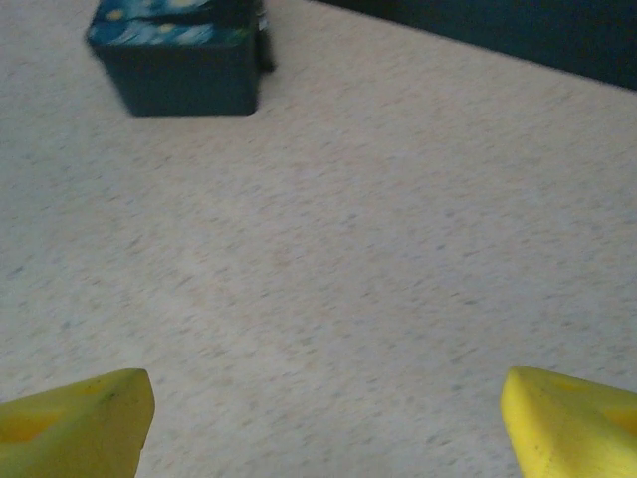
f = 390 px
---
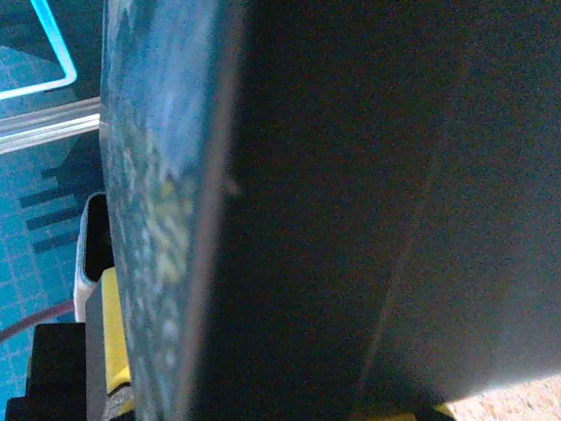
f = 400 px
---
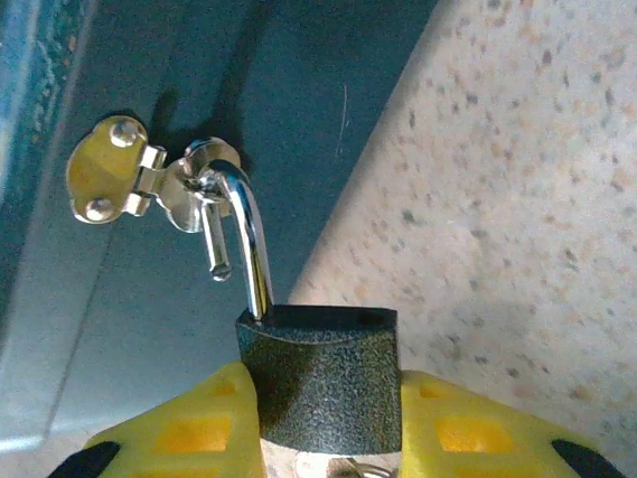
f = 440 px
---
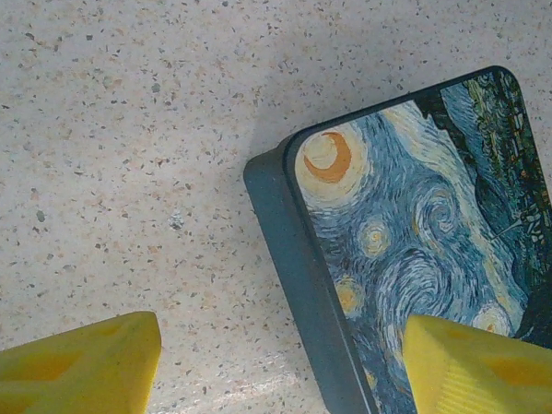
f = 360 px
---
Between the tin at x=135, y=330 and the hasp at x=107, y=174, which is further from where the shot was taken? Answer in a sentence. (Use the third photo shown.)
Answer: The tin lies farther out.
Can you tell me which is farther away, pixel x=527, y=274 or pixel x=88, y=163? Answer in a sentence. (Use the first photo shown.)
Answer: It would be pixel x=88, y=163.
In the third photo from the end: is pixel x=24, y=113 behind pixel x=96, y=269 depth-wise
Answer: Yes
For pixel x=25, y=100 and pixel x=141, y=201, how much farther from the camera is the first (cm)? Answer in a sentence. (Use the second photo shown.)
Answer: It's 63.4 cm farther away.
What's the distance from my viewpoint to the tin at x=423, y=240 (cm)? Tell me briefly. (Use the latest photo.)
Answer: 15.3 cm from the camera.
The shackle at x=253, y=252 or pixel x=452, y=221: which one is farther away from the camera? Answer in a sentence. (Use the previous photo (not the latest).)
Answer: Pixel x=452, y=221 is farther.
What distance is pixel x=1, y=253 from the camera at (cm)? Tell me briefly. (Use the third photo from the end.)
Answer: 65.5 cm from the camera.
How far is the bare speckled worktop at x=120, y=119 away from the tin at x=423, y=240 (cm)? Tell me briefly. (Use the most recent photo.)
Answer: approx 15.7 cm
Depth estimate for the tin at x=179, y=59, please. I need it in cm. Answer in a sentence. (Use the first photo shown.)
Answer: The camera is 31.0 cm from the tin at x=179, y=59.
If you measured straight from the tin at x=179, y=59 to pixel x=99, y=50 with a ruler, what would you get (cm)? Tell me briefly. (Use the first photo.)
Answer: Estimated: 6.1 cm.
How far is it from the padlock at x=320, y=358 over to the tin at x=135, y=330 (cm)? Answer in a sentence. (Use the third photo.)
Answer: It's about 5.8 cm.
